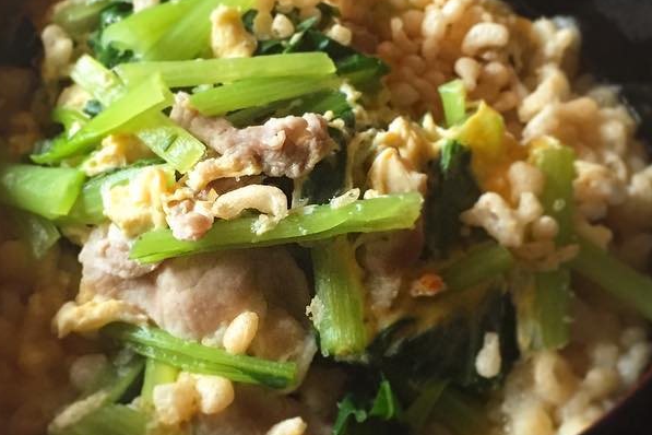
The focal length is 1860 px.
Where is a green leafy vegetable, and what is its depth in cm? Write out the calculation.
Pixel: (286, 228)
Edge pixels: (131, 251), (418, 207)
Size in the image = sqrt((418 - 131)**2 + (251 - 207)**2) = 290 px
Actual size ~ 4.5 cm
Depth = focal length * actual size / size in the image = 1860 * 4.5 / 290 = 28.9 cm
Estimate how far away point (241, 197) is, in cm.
28.8
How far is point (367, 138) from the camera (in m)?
0.300
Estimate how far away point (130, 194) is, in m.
0.296
